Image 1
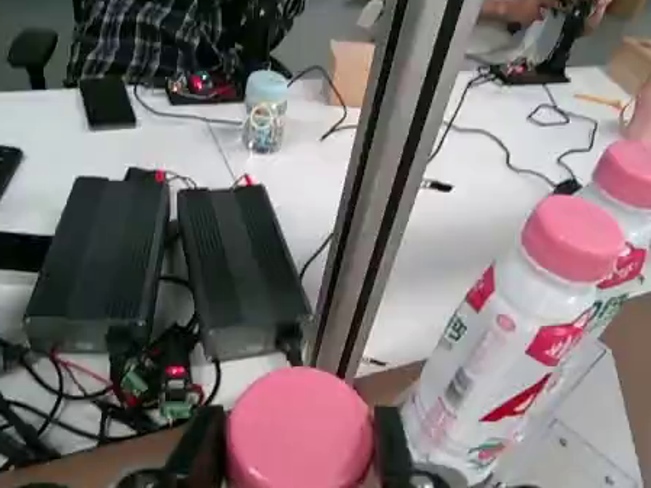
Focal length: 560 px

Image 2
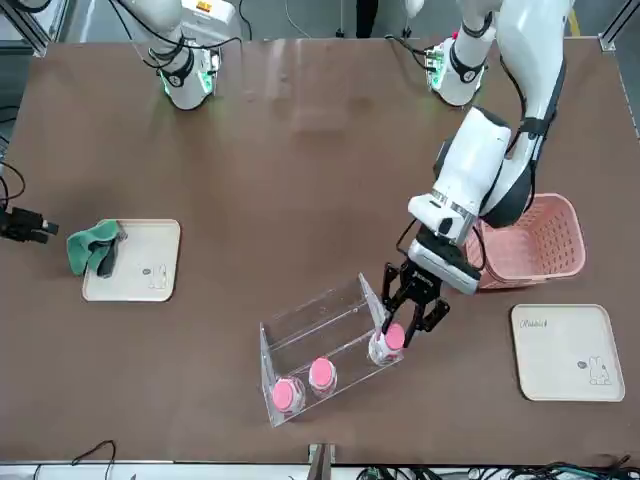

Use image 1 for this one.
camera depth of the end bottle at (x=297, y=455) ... 14 cm
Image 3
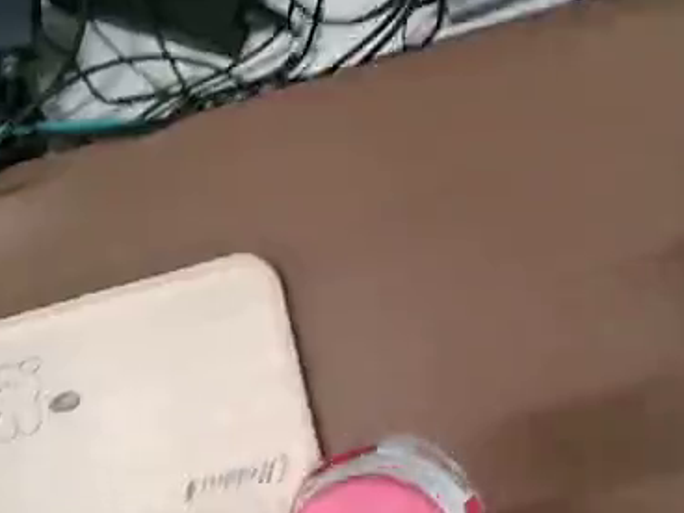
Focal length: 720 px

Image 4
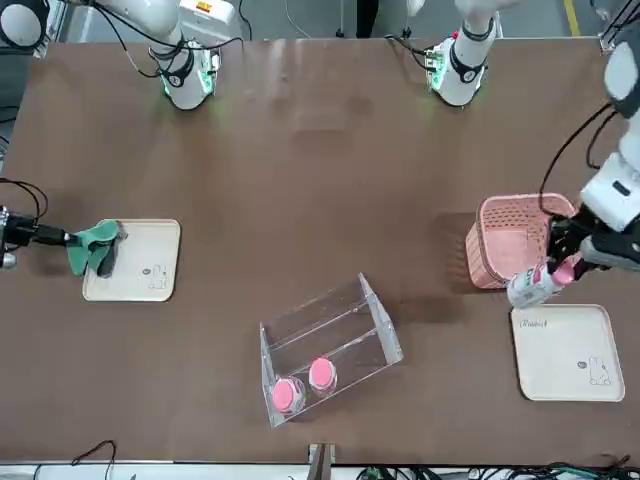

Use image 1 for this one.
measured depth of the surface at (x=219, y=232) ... 71 cm
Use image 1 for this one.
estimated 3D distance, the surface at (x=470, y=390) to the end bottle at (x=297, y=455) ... 17 cm
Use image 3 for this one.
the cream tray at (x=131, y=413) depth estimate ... 60 cm
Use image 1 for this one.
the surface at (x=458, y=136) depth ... 112 cm
